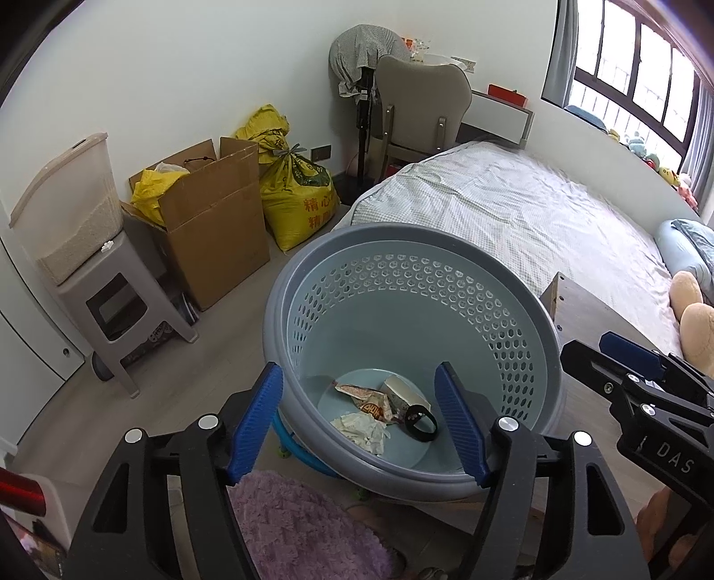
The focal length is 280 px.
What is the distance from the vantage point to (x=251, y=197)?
2.882 feet

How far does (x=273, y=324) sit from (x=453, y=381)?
121 mm

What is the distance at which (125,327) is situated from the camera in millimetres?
665

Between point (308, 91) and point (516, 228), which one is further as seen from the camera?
point (308, 91)

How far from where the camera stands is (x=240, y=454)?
66 mm

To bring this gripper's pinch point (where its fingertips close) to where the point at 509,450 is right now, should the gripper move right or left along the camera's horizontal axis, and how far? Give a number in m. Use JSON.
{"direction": "right", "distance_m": 0.043}

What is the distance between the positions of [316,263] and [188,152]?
0.989m

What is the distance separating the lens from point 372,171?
146.3 cm

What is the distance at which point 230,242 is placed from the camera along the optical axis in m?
0.908

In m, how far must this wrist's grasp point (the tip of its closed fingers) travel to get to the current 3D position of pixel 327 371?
0.266

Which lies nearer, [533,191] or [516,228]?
[516,228]

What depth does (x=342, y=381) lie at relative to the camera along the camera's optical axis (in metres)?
0.429

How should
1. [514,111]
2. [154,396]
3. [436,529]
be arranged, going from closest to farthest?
[436,529], [154,396], [514,111]

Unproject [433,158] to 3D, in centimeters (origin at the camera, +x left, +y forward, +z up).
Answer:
(-26.3, 84.0, 51.1)

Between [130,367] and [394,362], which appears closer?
[394,362]

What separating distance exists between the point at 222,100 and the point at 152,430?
1.243m

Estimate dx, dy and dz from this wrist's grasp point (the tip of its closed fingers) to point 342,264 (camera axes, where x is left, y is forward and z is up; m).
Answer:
(0.016, 0.147, 0.075)

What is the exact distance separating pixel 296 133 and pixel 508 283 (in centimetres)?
136.0

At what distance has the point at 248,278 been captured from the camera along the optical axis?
109.9cm

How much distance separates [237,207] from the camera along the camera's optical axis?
0.847 meters

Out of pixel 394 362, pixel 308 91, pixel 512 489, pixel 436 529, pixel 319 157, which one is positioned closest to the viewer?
pixel 512 489

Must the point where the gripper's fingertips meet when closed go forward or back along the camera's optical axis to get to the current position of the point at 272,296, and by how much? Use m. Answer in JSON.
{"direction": "forward", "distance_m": 0.061}

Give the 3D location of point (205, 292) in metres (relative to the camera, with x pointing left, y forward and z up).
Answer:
(0.575, 0.923, 0.046)

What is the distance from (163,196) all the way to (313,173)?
72.9 cm

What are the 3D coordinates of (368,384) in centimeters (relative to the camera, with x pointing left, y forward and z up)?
(-1.7, 42.7, -12.8)

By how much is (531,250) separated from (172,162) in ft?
3.857

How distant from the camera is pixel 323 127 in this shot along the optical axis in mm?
1309
